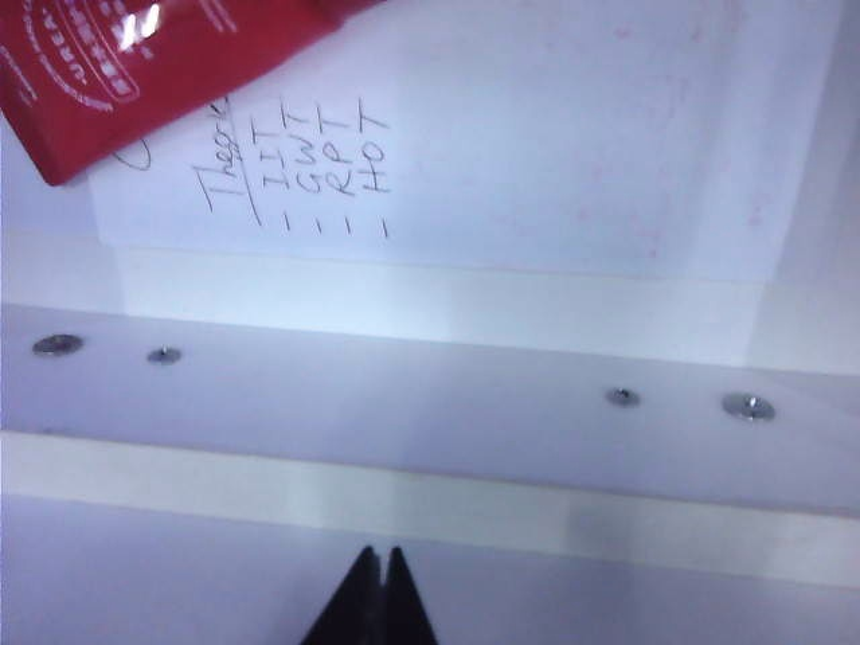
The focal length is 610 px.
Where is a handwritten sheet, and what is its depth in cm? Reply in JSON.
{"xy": [622, 137], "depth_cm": 16.4}
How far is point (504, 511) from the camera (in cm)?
14.8
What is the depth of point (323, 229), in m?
0.182
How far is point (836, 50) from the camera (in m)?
0.147
